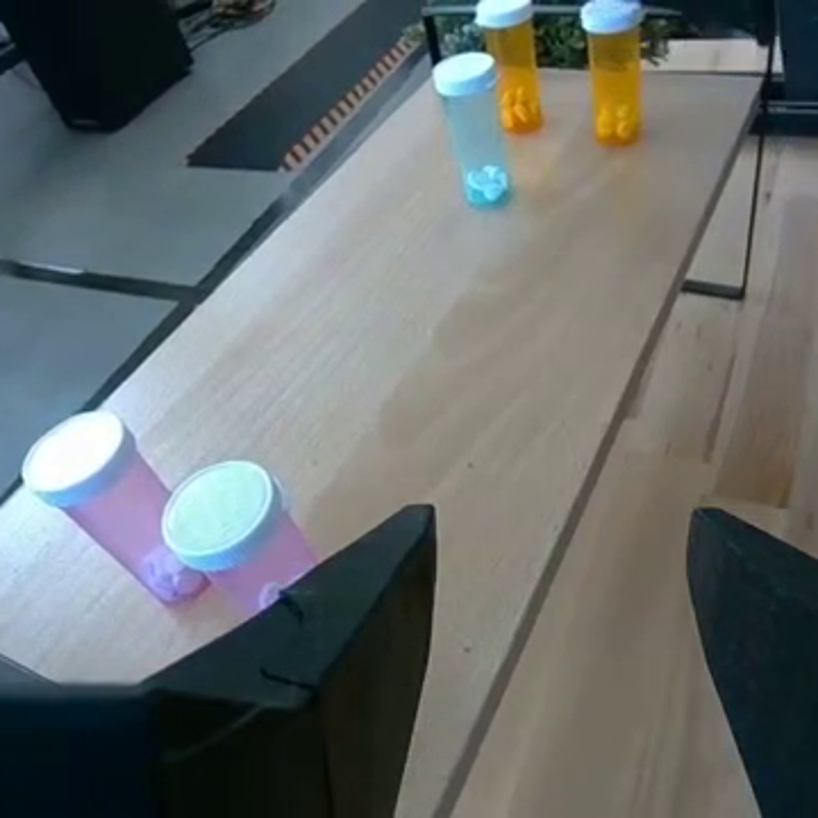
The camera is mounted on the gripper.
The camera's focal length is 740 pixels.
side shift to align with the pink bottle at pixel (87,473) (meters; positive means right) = -0.115
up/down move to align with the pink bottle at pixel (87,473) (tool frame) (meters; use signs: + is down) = 0.020
